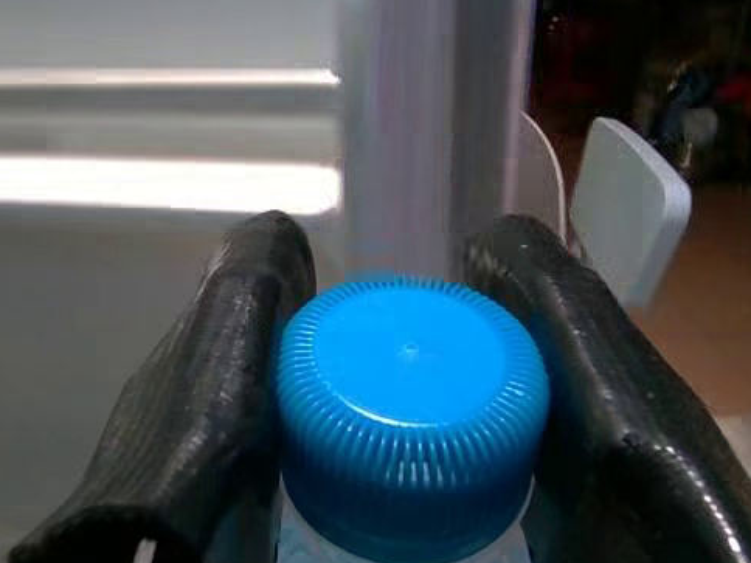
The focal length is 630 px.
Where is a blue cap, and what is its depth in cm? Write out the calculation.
Position in the image: (411, 385)
Edges: (281, 421), (543, 421)
Size in the image = 543 - 281 = 262 px
Real size ≈ 2.7 cm
Depth = focal length · real size / size in the image = 630 · 2.7 / 262 = 6.5 cm
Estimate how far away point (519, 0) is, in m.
0.248
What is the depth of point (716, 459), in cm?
5.6
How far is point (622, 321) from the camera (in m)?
0.069
